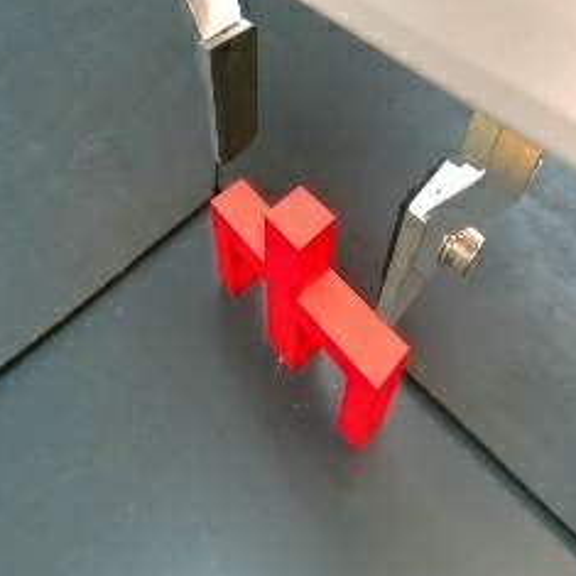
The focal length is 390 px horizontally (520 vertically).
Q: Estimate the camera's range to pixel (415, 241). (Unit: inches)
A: 4.5 inches
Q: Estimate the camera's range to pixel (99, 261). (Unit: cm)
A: 31.5 centimetres
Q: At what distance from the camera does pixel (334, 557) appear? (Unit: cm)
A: 23.1 centimetres
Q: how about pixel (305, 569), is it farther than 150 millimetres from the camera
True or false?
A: True
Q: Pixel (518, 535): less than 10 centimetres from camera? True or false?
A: False
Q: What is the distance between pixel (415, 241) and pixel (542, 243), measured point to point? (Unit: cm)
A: 18.2 centimetres
